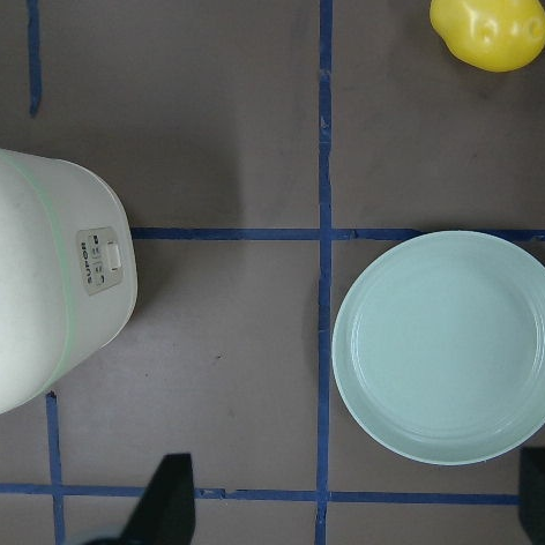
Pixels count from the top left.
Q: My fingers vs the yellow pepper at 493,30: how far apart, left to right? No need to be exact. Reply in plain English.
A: Centering the tool tip on the yellow pepper at 493,30 calls for a sideways translation of 121 mm right.
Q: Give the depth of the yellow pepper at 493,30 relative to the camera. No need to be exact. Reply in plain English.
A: From the lens, the yellow pepper at 493,30 is about 395 mm away.
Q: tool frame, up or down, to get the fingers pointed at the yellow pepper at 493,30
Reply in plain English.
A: In gripper coordinates, pointing straight at the yellow pepper at 493,30 requires the gripper to move up.
